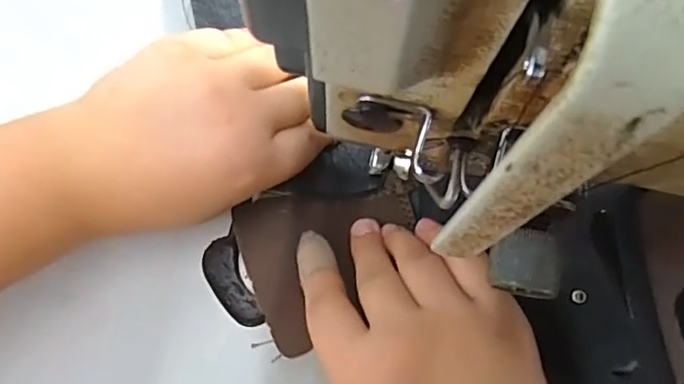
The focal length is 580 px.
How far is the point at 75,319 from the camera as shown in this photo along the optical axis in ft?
0.92

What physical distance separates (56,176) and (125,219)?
32 mm

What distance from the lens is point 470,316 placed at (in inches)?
8.30

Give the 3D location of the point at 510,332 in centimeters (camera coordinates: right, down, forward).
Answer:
(6.1, 5.0, 21.0)

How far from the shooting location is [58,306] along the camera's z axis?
0.926 feet

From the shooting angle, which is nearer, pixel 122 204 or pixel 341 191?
pixel 122 204

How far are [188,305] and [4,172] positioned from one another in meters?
0.10

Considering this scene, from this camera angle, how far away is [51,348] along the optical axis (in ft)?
0.92

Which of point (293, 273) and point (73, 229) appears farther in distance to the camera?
point (293, 273)

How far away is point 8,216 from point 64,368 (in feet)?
0.31

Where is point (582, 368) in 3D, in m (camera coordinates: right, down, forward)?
(0.097, 0.071, 0.235)

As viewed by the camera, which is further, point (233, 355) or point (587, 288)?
point (233, 355)

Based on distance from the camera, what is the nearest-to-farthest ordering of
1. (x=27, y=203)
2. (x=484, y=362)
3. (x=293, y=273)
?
(x=484, y=362) < (x=27, y=203) < (x=293, y=273)

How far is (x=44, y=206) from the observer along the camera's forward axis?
0.751 feet

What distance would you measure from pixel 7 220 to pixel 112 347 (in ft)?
0.28

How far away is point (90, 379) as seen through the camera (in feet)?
0.91

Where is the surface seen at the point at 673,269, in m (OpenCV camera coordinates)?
(0.123, 0.029, 0.216)

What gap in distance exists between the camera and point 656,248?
0.732 feet

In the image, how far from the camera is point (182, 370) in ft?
0.90

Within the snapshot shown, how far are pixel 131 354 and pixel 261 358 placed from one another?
62mm

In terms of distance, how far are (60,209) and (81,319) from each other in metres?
0.07

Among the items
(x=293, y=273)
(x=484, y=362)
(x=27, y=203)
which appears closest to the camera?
(x=484, y=362)

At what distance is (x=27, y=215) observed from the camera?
22.7cm
